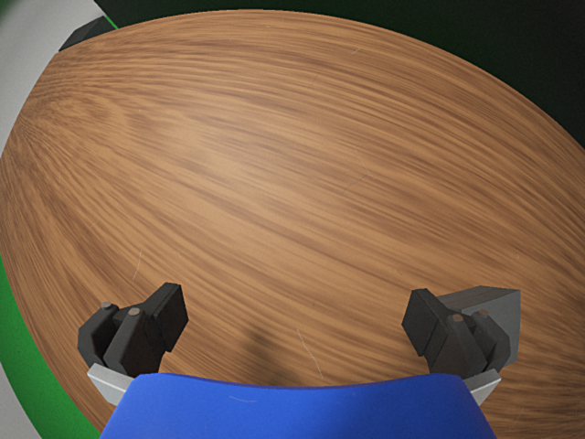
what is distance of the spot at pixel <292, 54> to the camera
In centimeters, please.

About 18.4 cm.

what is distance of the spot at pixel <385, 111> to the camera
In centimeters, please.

About 16.1 cm.

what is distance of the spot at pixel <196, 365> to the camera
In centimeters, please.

About 14.8 cm.

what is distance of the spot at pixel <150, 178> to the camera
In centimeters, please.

About 18.3 cm.

